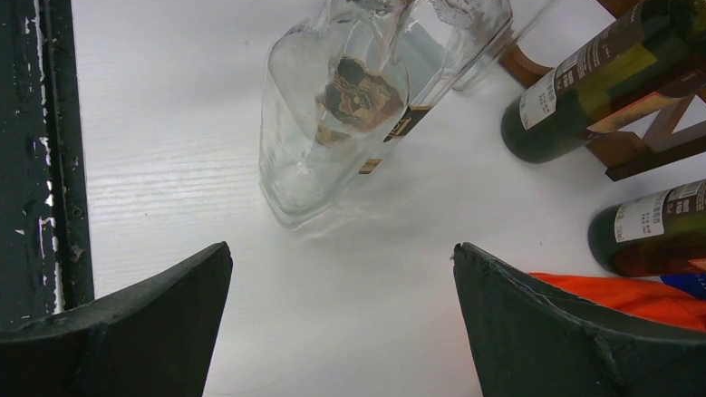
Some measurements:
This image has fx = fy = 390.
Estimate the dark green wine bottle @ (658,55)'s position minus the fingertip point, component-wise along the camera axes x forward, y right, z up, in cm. 10.6, 20.7, 11.6
